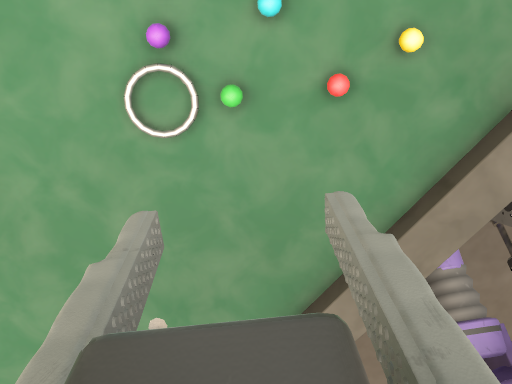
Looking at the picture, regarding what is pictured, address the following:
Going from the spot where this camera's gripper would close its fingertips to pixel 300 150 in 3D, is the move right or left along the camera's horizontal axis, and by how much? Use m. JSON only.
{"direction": "right", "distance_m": 0.043}

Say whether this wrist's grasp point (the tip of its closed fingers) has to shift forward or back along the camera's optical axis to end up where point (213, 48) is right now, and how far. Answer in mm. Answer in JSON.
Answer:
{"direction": "forward", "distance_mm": 161}

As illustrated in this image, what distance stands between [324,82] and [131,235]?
0.799ft

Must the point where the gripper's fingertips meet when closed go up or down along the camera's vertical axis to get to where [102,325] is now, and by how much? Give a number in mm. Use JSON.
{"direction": "down", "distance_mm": 21}

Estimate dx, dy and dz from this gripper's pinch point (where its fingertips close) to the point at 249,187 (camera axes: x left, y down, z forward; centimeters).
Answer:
(0.1, -1.5, 20.6)

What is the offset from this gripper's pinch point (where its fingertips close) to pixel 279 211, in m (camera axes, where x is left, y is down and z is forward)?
(-0.027, 0.006, 0.216)

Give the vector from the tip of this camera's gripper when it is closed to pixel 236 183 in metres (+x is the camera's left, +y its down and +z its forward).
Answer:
(0.012, -0.019, 0.204)

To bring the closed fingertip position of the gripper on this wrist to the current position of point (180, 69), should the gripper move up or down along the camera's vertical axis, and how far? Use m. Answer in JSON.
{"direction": "up", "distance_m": 0.108}

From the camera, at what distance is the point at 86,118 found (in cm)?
34.6

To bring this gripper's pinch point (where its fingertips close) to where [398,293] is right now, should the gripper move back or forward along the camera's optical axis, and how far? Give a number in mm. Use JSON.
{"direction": "back", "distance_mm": 67}

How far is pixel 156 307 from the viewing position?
419 mm

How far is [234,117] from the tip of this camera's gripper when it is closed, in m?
0.20

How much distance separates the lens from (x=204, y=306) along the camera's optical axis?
421mm

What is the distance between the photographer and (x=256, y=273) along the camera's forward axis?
408 millimetres

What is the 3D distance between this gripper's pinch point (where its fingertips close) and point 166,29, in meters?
0.20

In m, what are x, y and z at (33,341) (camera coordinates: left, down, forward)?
(0.225, 0.151, 0.429)

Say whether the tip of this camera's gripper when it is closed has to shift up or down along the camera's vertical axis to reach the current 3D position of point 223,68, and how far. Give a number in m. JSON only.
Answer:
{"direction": "up", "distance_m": 0.109}

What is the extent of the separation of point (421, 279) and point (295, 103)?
0.852 ft

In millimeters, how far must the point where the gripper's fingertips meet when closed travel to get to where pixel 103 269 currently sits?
60

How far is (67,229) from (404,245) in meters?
0.30
